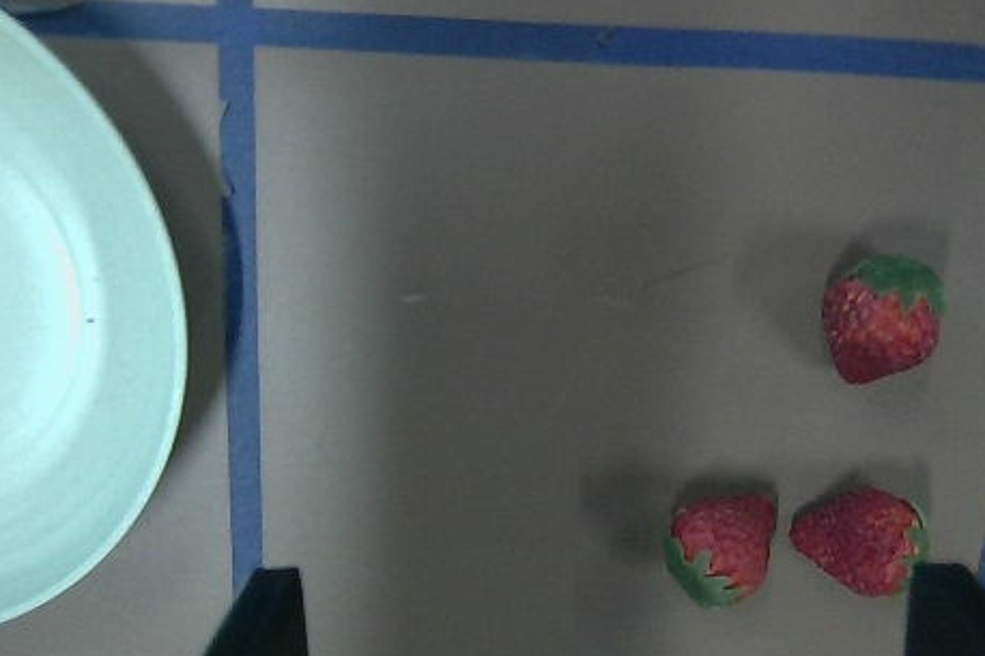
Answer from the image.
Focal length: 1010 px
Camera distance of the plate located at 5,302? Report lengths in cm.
28.6 cm
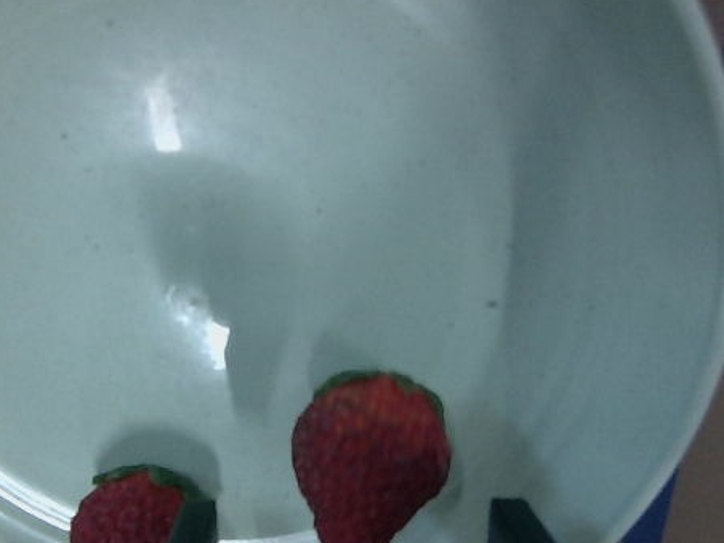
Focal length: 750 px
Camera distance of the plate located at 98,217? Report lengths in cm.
14.8 cm
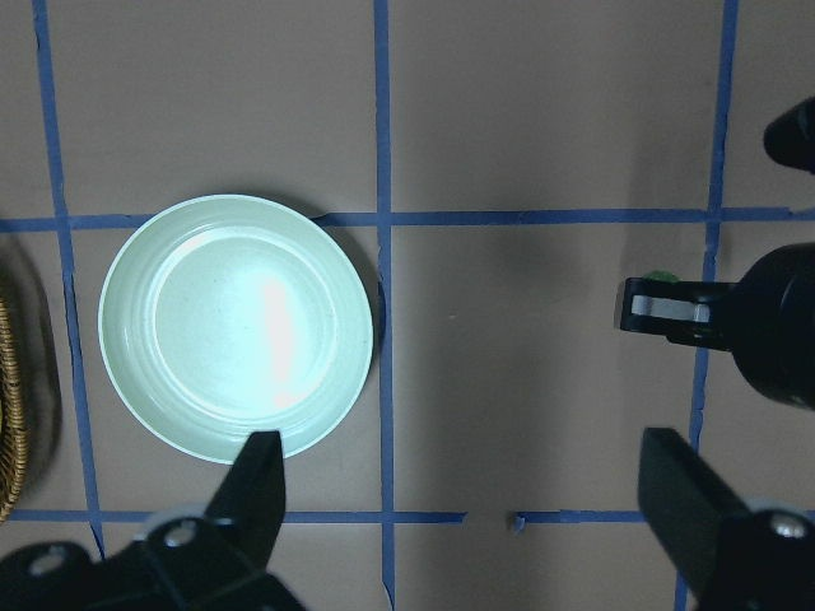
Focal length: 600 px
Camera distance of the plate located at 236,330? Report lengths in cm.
44.3 cm
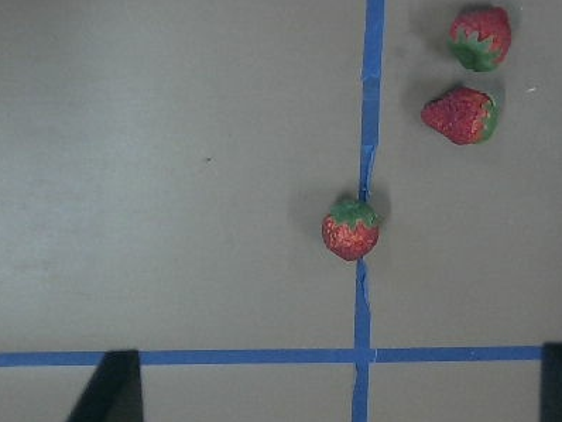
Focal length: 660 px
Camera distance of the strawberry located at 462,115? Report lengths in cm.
34.4 cm
